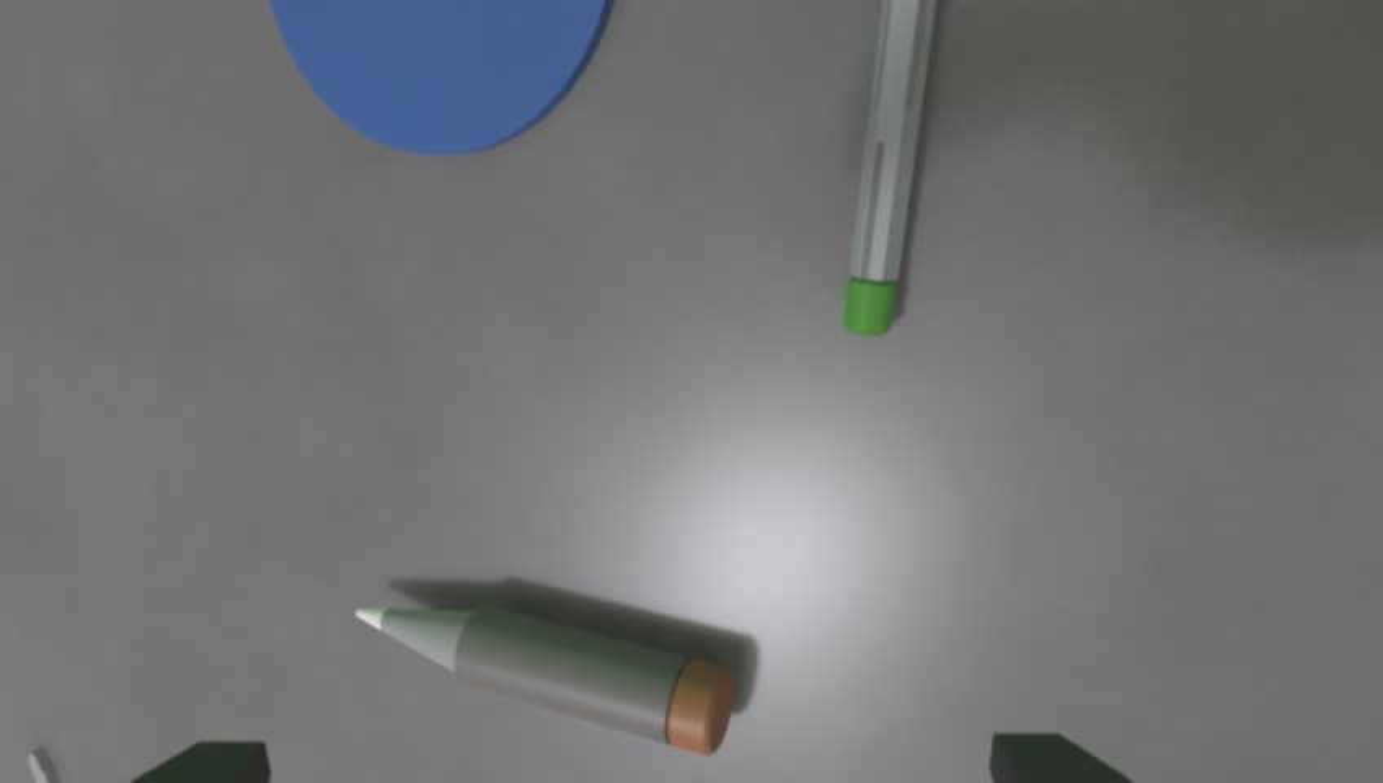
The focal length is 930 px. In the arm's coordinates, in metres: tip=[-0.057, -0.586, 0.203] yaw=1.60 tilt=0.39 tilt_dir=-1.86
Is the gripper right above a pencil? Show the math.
Pencil: at (888, 163)
Where the gripper would land: (848, 456)
Gap right in the image ≈ 0.007 m
Gap up in the image ≈ 0.058 m
Image right, in the arm's axes = (cos(yaw), sin(yaw)) = (cos(1.60), sin(1.60)) = (-0.029, 1.000)
Image up, in the arm's axes = (-sin(yaw), cos(yaw)) = (-1.000, -0.029)
Move = gap right · image right + gap up · image up = 0.007 · (-0.029, 1.000) + 0.058 · (-1.000, -0.029) = (-0.058, 0.005) m
Target = tip + move = (-0.057, -0.586) + (-0.058, 0.005) = (-0.115, -0.581) m
Distance to move = √((-0.058)² + 0.005²) = 0.058 m
Lined up (within 0.02 m)? 0.058 ≥ 0.02, so no
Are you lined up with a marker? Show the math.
Marker: at (573, 672)
Where the gripper would land: (848, 456)
Gap right in the image ≈ -0.056 m
Gap up in the image ≈ -0.050 m
Image right, in the arm's axes = (cos(yaw), sin(yaw)) = (cos(1.60), sin(1.60)) = (-0.029, 1.000)
Image up, in the arm's axes = (-sin(yaw), cos(yaw)) = (-1.000, -0.029)
Move = gap right · image right + gap up · image up = -0.056 · (-0.029, 1.000) + (-0.050) · (-1.000, -0.029) = (0.052, -0.055) m
Target = tip + move = (-0.057, -0.586) + (0.052, -0.055) = (-0.005, -0.641) m
Distance to move = √(0.052² + (-0.055)²) = 0.076 m
Lined up (within 0.02 m)? 0.076 ≥ 0.02, so no
